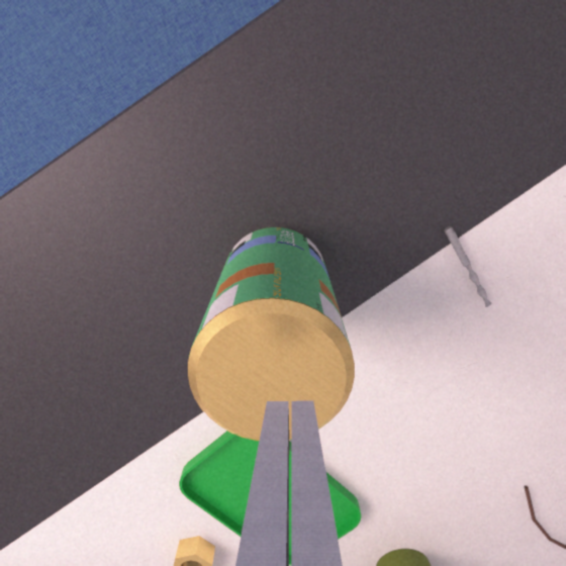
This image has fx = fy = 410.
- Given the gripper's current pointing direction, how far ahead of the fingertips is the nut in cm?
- 13.6 cm
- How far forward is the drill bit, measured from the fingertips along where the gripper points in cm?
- 14.9 cm
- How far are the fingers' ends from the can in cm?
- 3.3 cm
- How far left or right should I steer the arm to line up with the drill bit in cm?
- 11.3 cm right
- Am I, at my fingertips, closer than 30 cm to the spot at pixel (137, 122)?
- Yes
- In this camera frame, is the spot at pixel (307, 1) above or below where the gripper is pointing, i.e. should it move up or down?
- Up
